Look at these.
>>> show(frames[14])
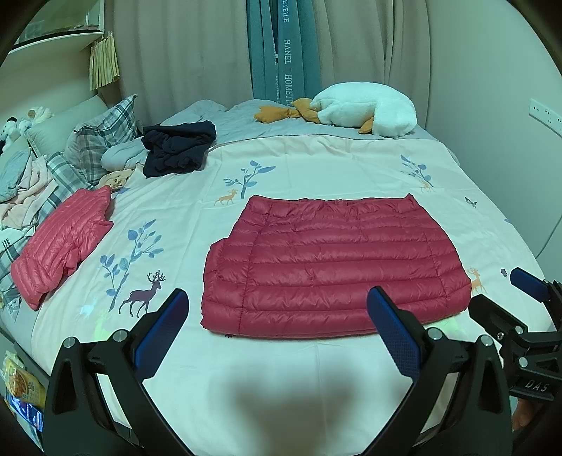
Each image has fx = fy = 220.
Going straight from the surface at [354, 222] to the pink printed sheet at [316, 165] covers 39 cm.
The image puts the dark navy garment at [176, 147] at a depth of 69 cm.
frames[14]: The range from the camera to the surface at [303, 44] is 99 cm.
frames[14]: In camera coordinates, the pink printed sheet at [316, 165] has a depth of 69 cm.
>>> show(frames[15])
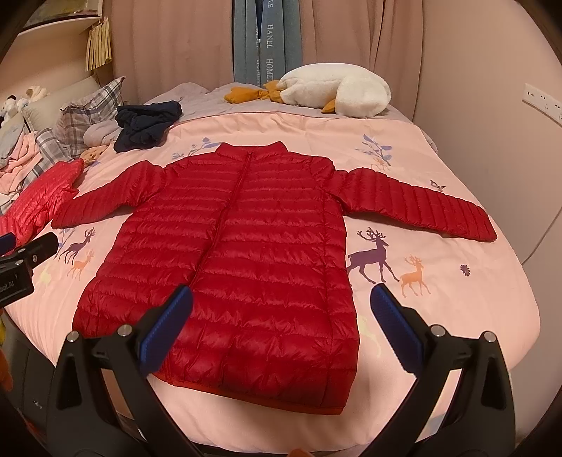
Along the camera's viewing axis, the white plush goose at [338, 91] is 71 cm out.
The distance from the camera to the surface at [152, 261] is 28 cm.
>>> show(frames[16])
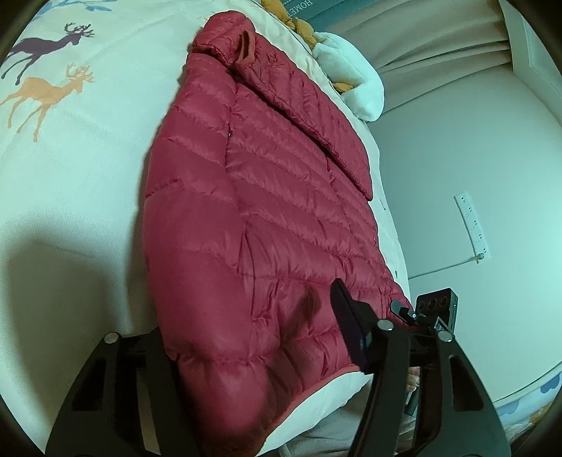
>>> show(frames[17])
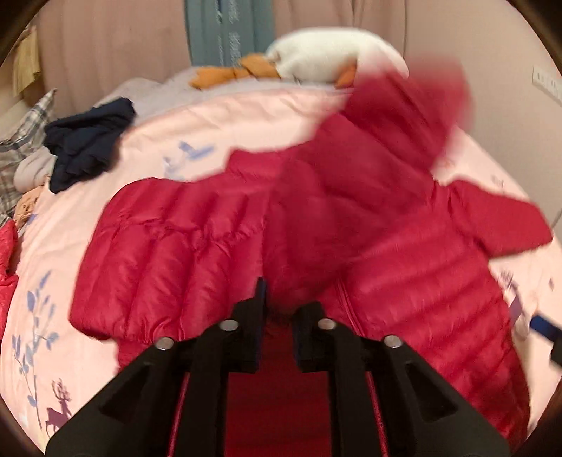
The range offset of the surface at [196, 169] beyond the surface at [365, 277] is 20 cm.
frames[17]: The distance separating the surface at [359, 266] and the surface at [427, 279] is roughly 8 cm.
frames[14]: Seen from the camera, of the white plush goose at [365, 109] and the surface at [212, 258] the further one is the white plush goose at [365, 109].
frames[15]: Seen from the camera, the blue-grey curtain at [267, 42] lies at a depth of 104 cm.
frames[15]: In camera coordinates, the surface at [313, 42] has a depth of 101 cm.
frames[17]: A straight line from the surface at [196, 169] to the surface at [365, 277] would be 33 cm long.
